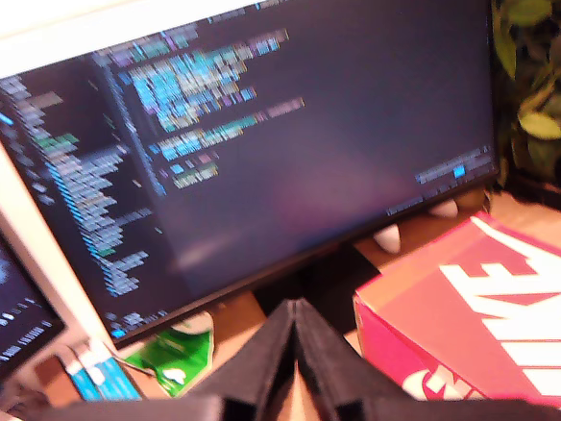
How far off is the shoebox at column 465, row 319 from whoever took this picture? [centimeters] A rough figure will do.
42 centimetres
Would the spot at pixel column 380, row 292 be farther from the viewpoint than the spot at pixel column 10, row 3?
yes
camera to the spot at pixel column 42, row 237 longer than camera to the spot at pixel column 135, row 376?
no
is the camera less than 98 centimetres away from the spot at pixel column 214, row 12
yes
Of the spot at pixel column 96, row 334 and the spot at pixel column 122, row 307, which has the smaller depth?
the spot at pixel column 122, row 307
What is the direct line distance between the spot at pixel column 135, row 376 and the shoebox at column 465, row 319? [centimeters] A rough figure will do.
43 centimetres
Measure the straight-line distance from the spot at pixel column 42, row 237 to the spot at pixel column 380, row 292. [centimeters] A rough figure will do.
38 centimetres
